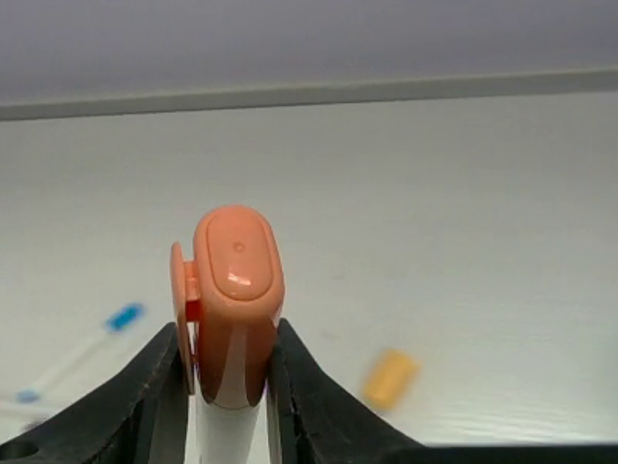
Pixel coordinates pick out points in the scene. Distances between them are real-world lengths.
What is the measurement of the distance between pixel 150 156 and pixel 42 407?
27.1 centimetres

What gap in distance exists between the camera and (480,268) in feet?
1.576

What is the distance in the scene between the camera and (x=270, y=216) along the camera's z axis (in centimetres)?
54.8

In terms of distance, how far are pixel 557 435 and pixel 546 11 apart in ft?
1.133

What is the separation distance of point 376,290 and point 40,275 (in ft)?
1.051

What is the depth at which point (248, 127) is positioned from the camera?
24.27 inches

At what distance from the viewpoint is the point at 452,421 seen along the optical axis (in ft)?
1.380

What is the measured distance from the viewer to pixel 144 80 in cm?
66.2

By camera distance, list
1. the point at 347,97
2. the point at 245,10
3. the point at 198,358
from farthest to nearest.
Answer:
the point at 347,97
the point at 245,10
the point at 198,358

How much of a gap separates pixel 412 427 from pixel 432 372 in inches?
1.69

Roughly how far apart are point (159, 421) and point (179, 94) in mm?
610

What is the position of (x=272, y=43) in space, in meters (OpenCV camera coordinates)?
(-0.037, -0.182, 0.598)

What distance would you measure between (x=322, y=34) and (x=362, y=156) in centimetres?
12.3

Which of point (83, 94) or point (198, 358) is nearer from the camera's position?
point (198, 358)

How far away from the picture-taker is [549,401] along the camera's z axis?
0.417m

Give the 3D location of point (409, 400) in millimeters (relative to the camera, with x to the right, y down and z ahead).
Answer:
(70, 119, 434)

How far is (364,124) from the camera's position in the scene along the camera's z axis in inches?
23.10

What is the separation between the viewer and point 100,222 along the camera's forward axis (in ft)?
1.922

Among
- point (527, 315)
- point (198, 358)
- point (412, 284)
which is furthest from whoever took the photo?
point (412, 284)

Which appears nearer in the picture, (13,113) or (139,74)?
(139,74)

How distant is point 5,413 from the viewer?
0.483 m

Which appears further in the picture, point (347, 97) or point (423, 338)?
point (347, 97)

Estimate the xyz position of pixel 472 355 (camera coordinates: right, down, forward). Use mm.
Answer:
(116, 88, 444)
